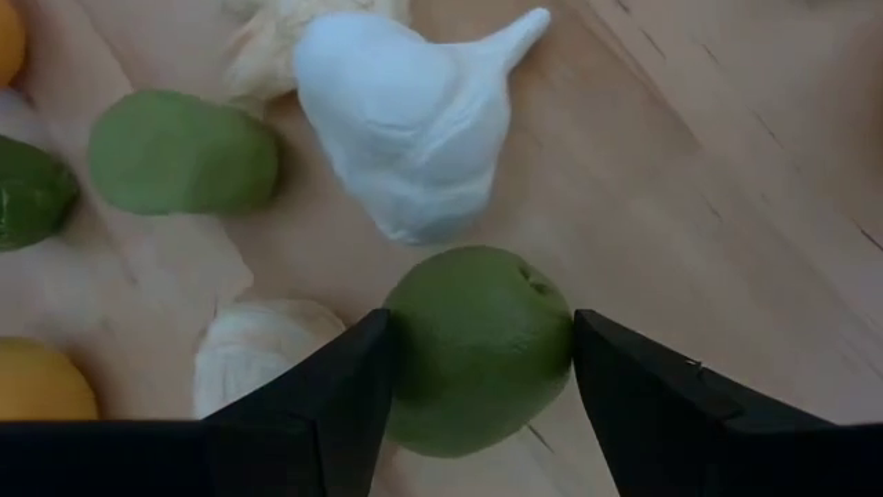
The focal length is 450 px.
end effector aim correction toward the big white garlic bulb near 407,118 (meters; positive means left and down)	[0.018, -0.049]
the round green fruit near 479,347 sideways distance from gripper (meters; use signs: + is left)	0.003
